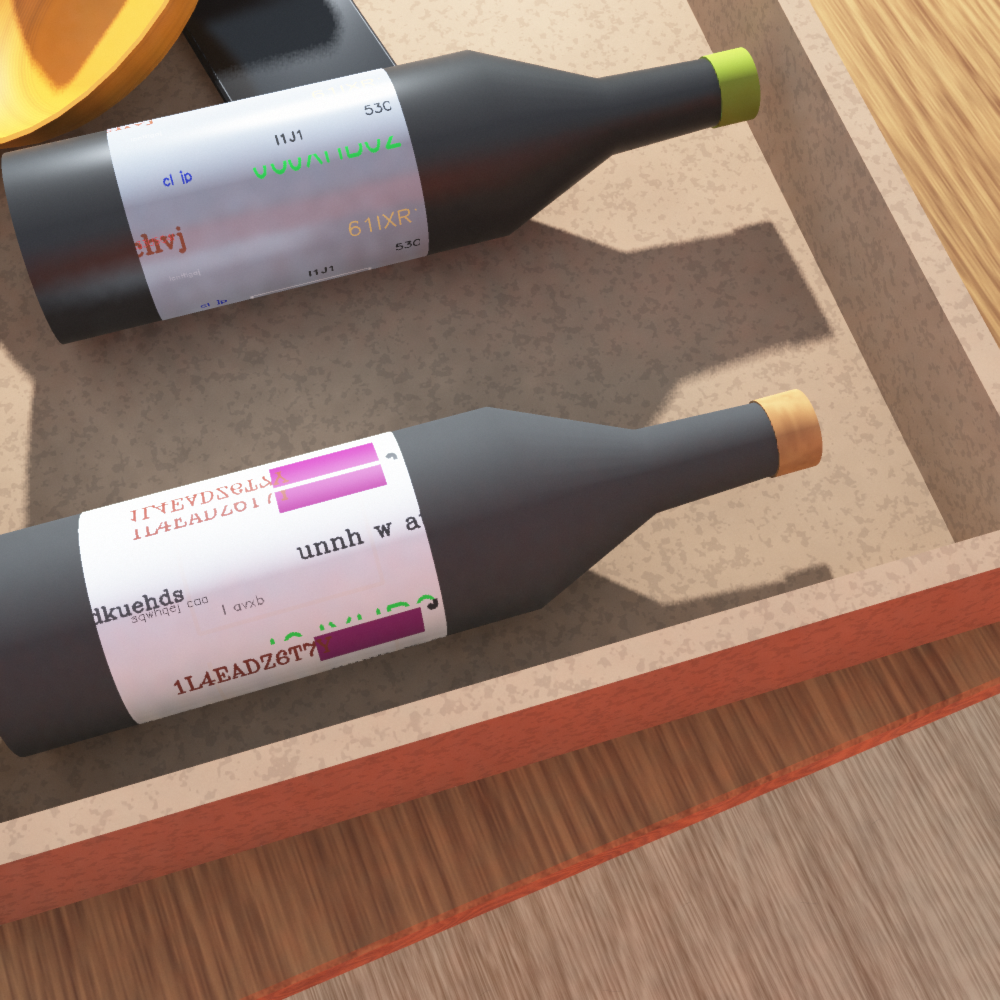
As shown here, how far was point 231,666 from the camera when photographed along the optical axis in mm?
444

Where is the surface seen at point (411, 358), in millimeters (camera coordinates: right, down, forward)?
(-37, -59, 558)

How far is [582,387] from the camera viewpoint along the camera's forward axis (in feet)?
1.815

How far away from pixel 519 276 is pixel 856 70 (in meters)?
0.201

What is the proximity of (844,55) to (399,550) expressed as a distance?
359 millimetres

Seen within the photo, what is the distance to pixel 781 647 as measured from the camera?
45.0 centimetres

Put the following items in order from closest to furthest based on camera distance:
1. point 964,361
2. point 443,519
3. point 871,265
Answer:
point 443,519, point 964,361, point 871,265

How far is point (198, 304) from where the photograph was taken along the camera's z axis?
1.732 feet

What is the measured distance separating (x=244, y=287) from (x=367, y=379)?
0.063m

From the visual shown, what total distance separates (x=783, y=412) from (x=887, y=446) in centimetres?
7.7

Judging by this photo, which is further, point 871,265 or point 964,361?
point 871,265

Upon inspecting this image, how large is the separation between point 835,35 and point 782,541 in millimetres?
271

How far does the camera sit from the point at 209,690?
450 millimetres

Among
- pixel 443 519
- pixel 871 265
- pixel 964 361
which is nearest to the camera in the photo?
pixel 443 519

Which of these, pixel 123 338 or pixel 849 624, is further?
pixel 123 338

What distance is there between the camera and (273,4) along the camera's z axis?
63.0 cm

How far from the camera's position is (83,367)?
0.553 metres

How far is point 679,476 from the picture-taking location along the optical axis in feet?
1.578

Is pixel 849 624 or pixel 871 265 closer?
pixel 849 624

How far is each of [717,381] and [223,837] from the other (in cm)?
26.7

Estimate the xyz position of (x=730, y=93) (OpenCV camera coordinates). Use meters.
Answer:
(0.095, -0.168, 0.554)

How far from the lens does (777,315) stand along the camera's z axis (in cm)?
57.0

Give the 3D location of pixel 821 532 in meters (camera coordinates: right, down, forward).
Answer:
(0.127, 0.013, 0.527)
